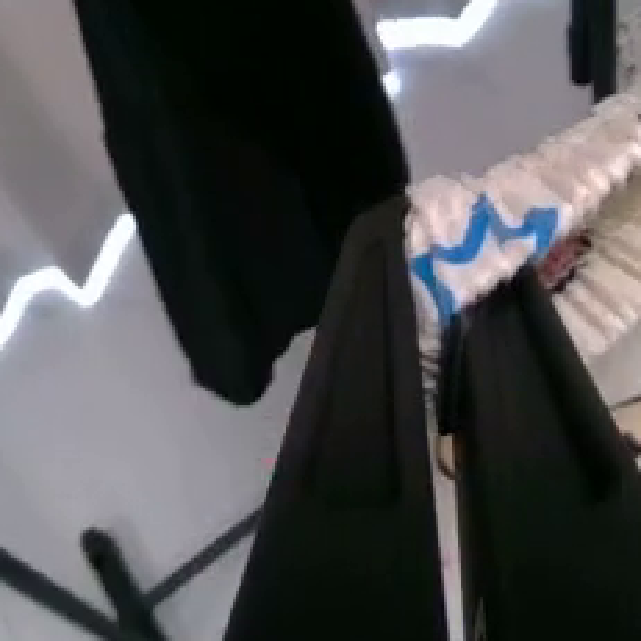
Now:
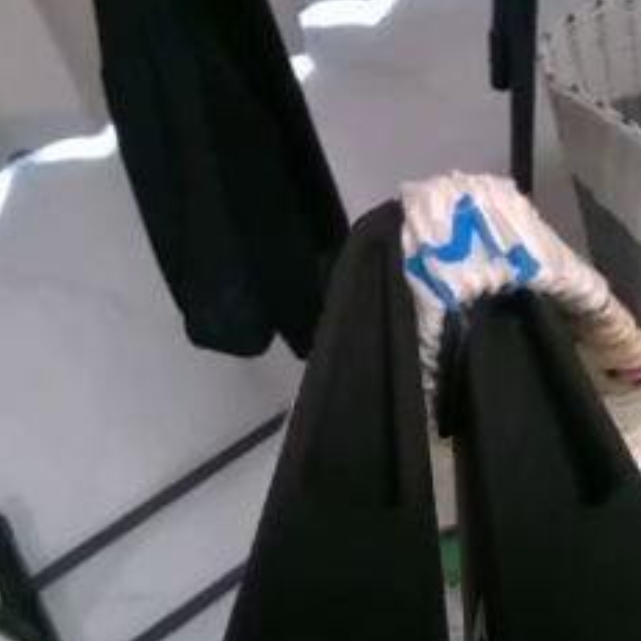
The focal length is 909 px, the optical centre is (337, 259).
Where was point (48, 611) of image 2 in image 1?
[162, 626]
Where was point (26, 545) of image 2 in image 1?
[136, 563]
